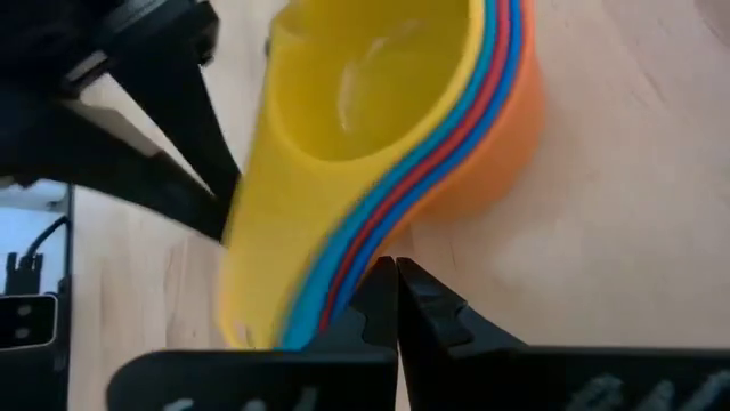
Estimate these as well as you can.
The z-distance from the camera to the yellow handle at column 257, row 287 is 11 centimeters.
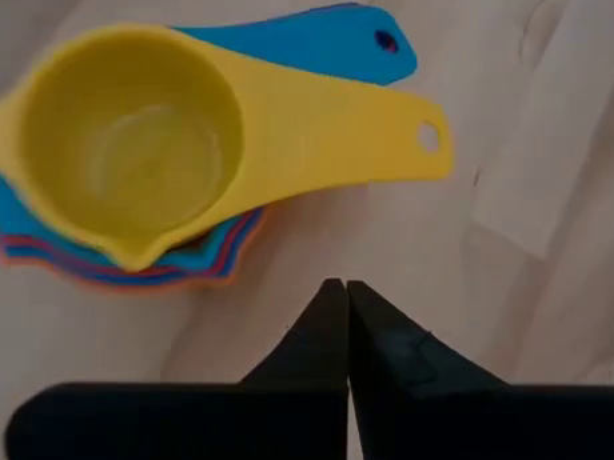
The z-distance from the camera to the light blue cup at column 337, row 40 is 14 centimeters.
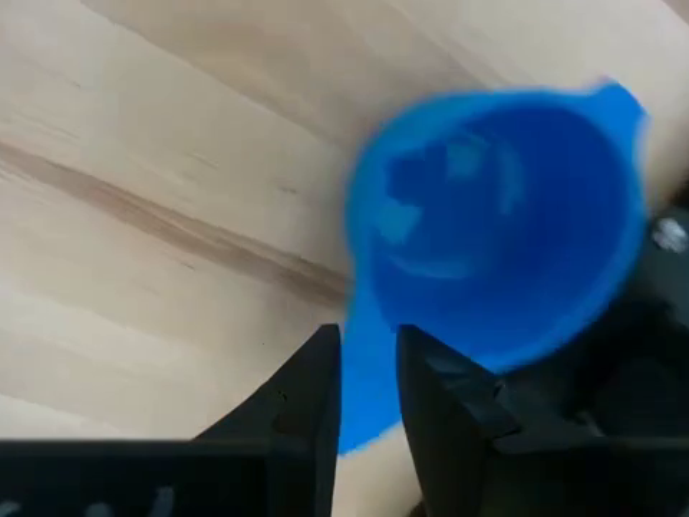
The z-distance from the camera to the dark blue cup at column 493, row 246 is 17 centimeters.
